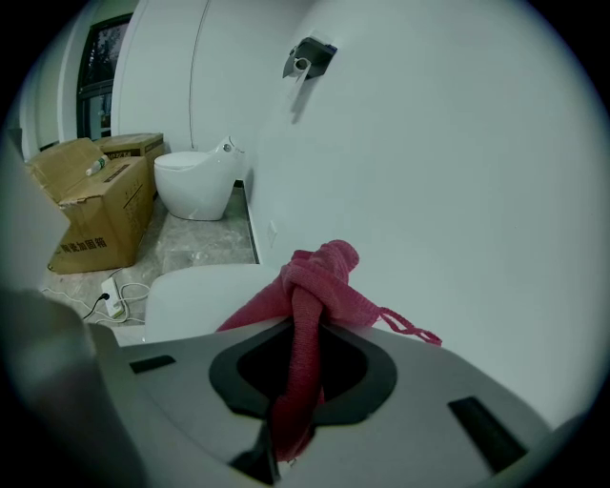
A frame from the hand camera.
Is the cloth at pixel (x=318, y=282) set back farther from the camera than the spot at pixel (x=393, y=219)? no
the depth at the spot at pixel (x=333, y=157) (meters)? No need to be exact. 0.30 meters
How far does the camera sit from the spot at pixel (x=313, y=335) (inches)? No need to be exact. 3 inches
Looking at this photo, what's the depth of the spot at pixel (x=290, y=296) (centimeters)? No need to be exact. 11 centimeters
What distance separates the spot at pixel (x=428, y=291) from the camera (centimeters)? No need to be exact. 15 centimeters
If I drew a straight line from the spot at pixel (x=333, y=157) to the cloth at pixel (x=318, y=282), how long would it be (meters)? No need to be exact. 0.31 meters
